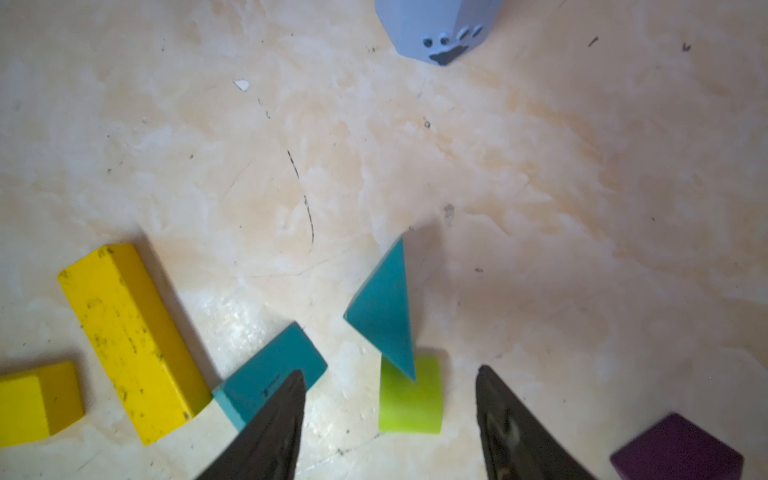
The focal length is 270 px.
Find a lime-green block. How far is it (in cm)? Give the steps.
Position in the image: (409, 401)
Edges: (380, 392), (441, 394)
Size in the image = sqrt((441 - 380)**2 + (394 - 392)**2) = 61 px
Physical size ~ 2.9 cm
Distance from the camera = focal length * physical size / size in the image = 270 * 2.9 / 61 = 12.8 cm
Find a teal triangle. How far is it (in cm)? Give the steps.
Position in the image: (377, 314)
Edges: (344, 315), (408, 309)
Size in the image = sqrt((408 - 344)**2 + (315 - 309)**2) = 64 px
Physical size ~ 2.7 cm
Distance from the camera = focal length * physical size / size in the image = 270 * 2.7 / 64 = 11.4 cm
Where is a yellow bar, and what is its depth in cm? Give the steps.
Position in the image: (108, 285)
Edges: (90, 253), (180, 425)
Size in the image = sqrt((180 - 90)**2 + (425 - 253)**2) = 194 px
Physical size ~ 8.9 cm
Distance from the camera = focal length * physical size / size in the image = 270 * 8.9 / 194 = 12.4 cm
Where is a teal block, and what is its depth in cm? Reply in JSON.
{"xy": [244, 392], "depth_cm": 11.9}
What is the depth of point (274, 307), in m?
0.143
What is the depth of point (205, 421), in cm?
14.4
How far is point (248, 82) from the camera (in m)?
0.143
